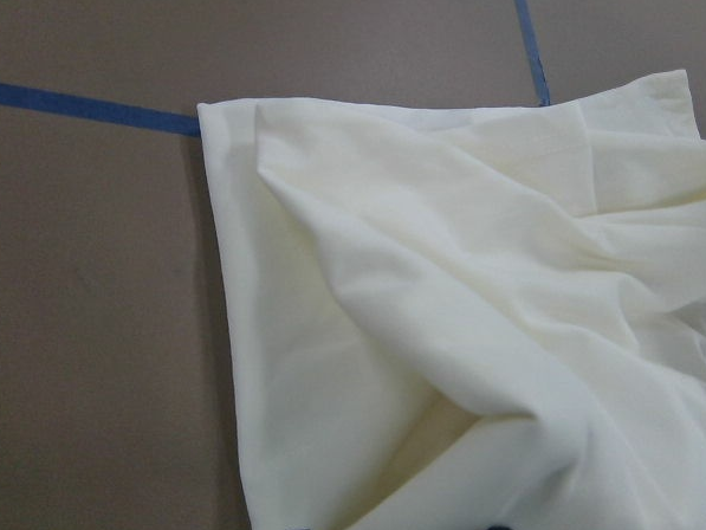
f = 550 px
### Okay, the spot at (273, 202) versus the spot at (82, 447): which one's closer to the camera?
the spot at (82, 447)

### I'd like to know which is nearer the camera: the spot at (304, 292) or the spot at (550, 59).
the spot at (304, 292)

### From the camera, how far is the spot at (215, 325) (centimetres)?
20.6 centimeters

